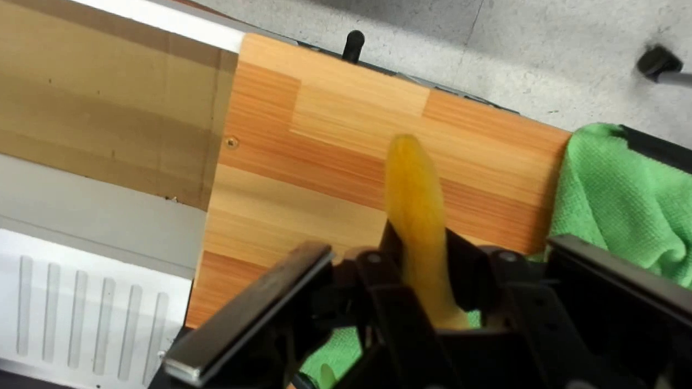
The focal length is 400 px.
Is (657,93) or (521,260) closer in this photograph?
(521,260)

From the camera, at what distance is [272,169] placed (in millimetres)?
241

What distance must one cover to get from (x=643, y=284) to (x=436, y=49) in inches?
30.59

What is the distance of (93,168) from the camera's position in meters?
0.351

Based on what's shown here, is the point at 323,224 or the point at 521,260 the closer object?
the point at 521,260

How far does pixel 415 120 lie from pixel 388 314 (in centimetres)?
15.5

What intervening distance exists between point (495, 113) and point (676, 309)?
0.147 metres

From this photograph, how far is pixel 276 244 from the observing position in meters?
0.263

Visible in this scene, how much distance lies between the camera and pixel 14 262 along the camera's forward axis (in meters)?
0.276

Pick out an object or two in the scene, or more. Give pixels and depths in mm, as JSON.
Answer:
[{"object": "floor", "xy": [434, 25], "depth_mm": 788}]

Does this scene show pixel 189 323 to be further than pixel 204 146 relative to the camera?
No

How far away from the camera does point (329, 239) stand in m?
0.261

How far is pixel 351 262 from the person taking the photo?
12.3cm

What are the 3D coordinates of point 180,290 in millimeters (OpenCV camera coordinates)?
(-115, 67, 281)

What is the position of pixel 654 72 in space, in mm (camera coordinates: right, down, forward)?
(603, -239, 791)

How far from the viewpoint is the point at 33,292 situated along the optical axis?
284 mm

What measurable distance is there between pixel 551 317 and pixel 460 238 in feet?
0.173

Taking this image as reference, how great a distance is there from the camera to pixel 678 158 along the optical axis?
23.3 centimetres
